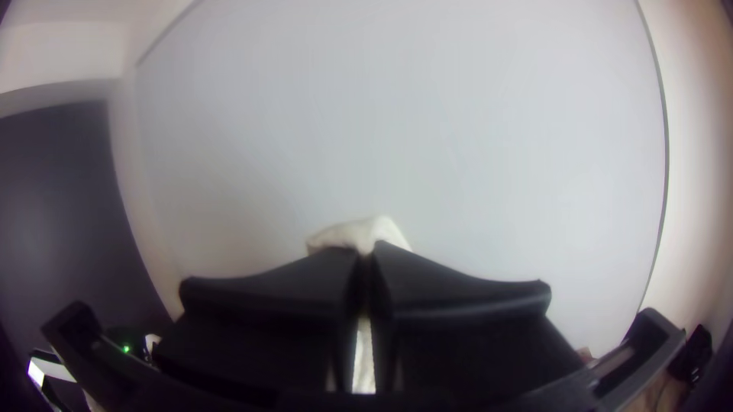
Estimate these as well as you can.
Query: Taking depth into account, what's the distance between pixel (x=471, y=175) and pixel (x=494, y=53)?
(A) 9.9 inches
(B) 15.3 inches
Result: (A)
Query: Taking depth into account, what's the distance between pixel (x=549, y=87) and pixel (x=154, y=143)?
(A) 26.8 inches
(B) 51.0 inches
Result: (B)
Query: Taking depth into account, what's the distance between pixel (x=395, y=51) and pixel (x=244, y=226)?
(A) 52.6 inches
(B) 113.2 inches
(C) 24.4 inches
(D) 11.4 inches
Result: (C)
Query: If I'm looking through this camera, how far away is pixel (x=494, y=53)?
(A) 17.1 inches
(B) 33.7 inches
Result: (A)
Query: Pixel (x=471, y=175) is less than 50 inches from camera, true?
(A) No
(B) Yes
Result: (B)
Query: how far away is pixel (x=395, y=51) from the camera in this shot
(A) 11.8 inches
(B) 50.9 inches
(C) 19.2 inches
(D) 31.3 inches
Result: (C)
Query: Okay, pixel (x=154, y=143) versus pixel (x=549, y=87): which one's closer to the camera?
(A) pixel (x=549, y=87)
(B) pixel (x=154, y=143)
Result: (A)
Query: Give me the range from the camera to pixel (x=159, y=98).
(A) 18.4 inches
(B) 29.4 inches
Result: (B)
